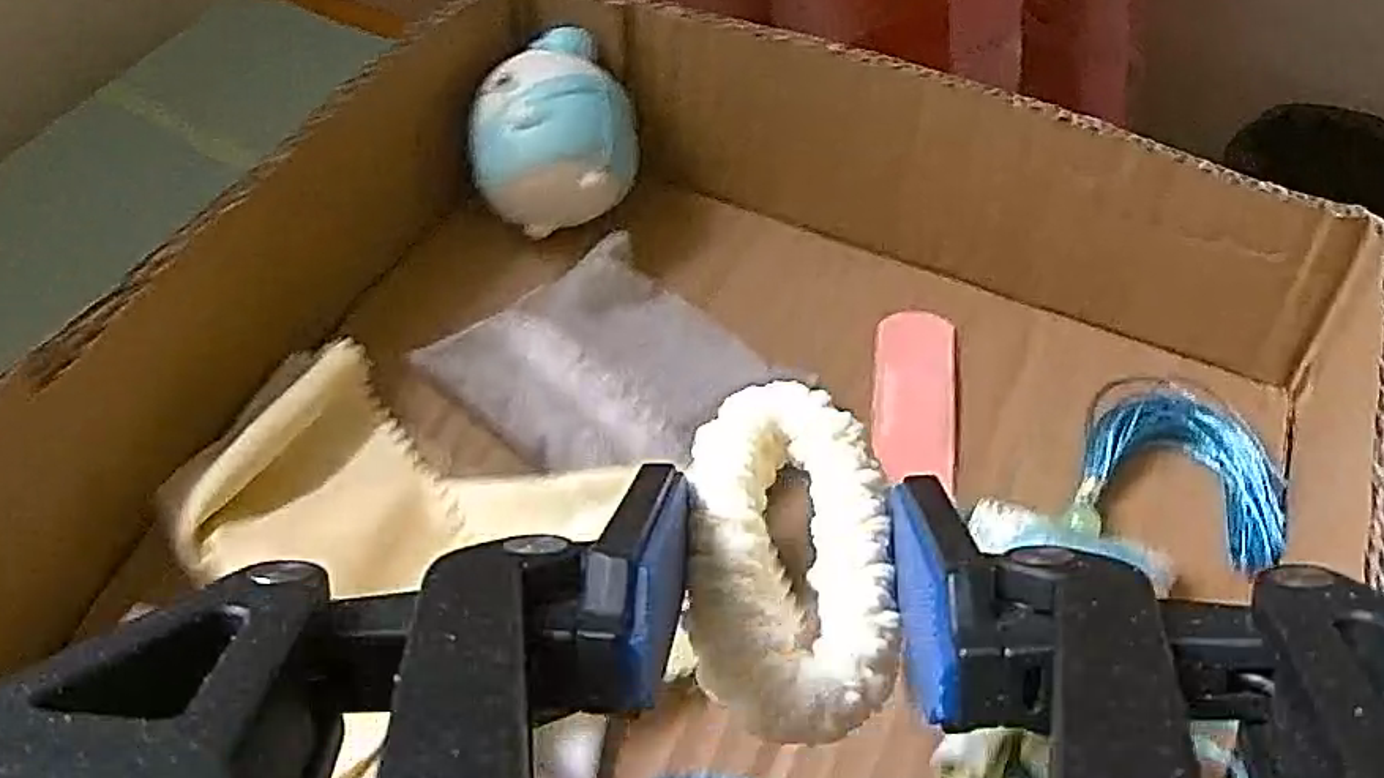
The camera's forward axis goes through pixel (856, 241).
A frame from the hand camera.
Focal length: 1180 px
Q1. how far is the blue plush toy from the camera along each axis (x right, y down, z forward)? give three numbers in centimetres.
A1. -6.3, -2.4, 30.2

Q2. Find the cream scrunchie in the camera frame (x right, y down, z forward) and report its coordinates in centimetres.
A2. -0.2, 5.2, 12.7

